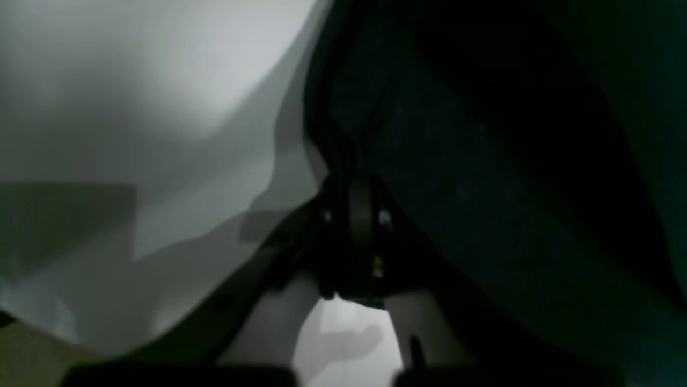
What's the 3D distance pixel [107, 15] to pixel [562, 208]? Tell me briefly. -> It's about 20.1 cm.
camera to pixel [421, 178] distance pls
Tell me briefly. -> I'd say 12.3 cm.
What distance is there between pixel [160, 287] and pixel [129, 43]? Tell me briefly. -> I get 8.7 cm.
Tell me how far into the scene pixel [562, 208] sits, measured from the camera. Tell me briefly. -> 13.9 cm.
